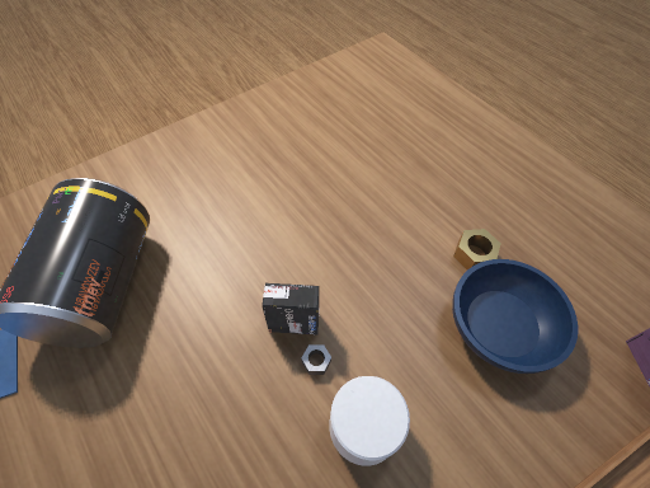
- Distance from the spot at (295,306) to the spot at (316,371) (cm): 5.5
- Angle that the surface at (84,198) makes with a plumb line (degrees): 77
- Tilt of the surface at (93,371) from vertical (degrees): 90
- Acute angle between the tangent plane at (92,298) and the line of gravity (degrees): 31
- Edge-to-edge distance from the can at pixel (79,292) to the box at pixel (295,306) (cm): 10.6
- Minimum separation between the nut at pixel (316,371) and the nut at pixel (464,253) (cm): 14.2
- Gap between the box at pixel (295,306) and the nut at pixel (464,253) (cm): 13.0
